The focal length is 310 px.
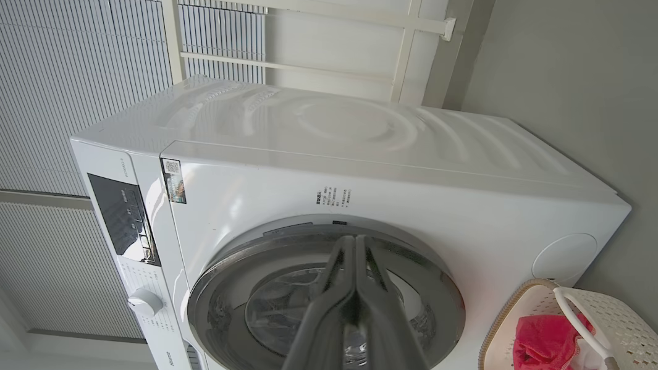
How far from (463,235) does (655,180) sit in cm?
30.3

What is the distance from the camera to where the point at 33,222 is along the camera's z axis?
1.628 meters

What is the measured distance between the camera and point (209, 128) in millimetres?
497

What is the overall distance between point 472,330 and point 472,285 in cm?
12.4

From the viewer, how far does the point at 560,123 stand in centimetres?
64.5

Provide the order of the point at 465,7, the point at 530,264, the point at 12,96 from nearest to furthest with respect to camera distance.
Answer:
1. the point at 530,264
2. the point at 465,7
3. the point at 12,96

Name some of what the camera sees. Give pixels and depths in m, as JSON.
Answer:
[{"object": "white railing", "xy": [297, 36], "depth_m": 1.255}, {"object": "white washing machine", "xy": [383, 159], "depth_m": 0.479}, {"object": "cream basket", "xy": [648, 357], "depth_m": 0.317}]

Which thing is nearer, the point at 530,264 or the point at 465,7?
the point at 530,264

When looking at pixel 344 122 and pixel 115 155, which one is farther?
pixel 344 122

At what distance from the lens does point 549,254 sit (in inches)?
18.22

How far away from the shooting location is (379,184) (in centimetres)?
41.7

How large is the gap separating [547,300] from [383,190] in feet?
1.096

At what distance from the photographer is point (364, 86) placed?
52.29 inches

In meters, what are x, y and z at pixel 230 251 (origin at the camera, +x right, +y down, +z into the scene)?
(-0.145, 0.098, 0.447)

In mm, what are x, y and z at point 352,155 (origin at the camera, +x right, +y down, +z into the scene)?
(36, -44, 474)

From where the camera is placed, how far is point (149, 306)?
545mm

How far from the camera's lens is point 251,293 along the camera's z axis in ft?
1.676

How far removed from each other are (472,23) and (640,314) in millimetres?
981
